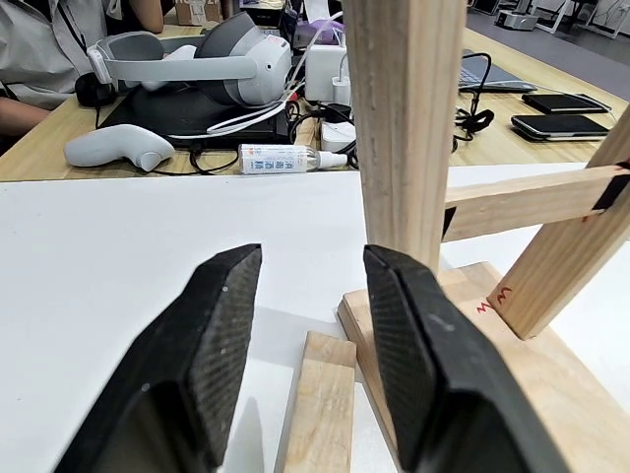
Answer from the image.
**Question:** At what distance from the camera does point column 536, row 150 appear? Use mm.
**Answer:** About 454mm.

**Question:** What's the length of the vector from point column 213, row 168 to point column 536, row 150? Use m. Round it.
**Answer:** My estimate is 0.47m.

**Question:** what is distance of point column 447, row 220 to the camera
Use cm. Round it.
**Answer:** It's about 13cm away.

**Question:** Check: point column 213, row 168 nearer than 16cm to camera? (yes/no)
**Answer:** No

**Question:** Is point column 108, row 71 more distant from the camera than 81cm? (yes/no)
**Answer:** No

